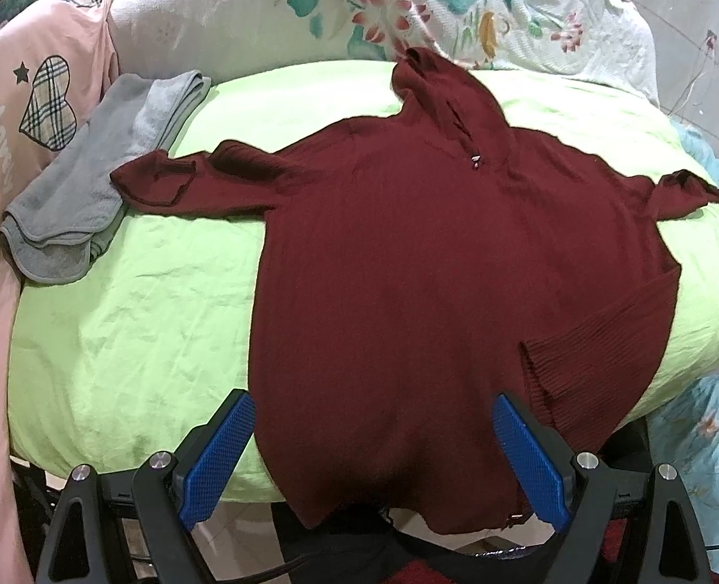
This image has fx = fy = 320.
Along the camera's viewing axis, the spot at pixel (249, 251) is 30.3 centimeters out.
The depth of the spot at pixel (223, 544) is 66.4 centimeters.
From the lens, the spot at pixel (551, 447) is about 7.1 centimeters away.
